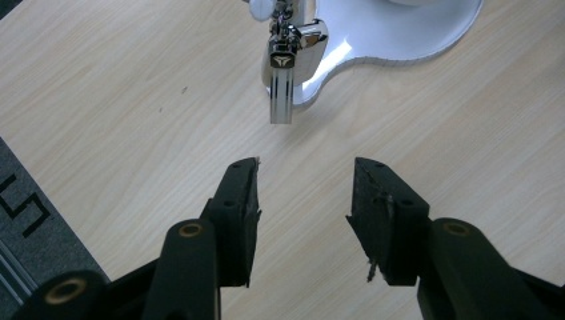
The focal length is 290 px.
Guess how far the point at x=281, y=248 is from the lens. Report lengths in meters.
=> about 0.292 m
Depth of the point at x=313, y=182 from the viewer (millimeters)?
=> about 295 mm
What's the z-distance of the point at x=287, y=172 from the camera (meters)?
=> about 0.297 m
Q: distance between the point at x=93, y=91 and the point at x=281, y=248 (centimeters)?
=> about 26.4 cm
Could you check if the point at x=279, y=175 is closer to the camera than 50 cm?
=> yes
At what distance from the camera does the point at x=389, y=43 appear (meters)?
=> about 0.285 m
